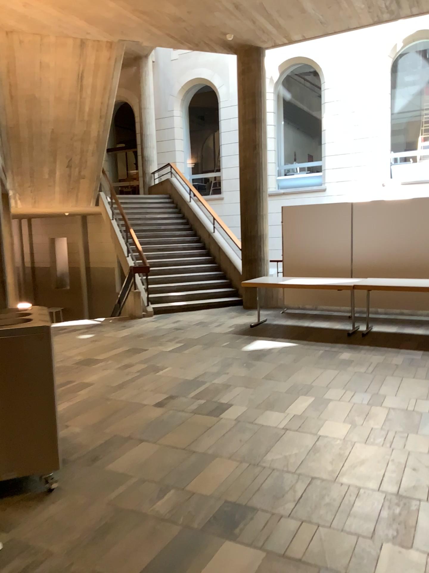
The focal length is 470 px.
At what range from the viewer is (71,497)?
274 cm

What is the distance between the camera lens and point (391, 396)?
4145 mm

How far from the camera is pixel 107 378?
16.2 feet

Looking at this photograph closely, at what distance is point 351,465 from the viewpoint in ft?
9.87

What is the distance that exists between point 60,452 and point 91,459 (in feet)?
0.88

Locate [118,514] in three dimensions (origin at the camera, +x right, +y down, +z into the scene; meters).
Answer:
(-0.51, 1.26, 2.56)

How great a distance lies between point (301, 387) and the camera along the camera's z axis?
4.46 m

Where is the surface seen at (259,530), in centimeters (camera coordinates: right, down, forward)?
(23, 126, 240)

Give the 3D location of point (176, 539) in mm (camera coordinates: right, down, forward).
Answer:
(-183, 1279, 2344)

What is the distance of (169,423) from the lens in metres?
3.76

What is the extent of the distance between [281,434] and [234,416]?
1.60ft

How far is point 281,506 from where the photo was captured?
103 inches

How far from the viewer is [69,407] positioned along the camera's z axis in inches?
164

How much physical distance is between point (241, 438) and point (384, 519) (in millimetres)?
1210

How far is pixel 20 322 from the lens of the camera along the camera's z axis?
3006 mm
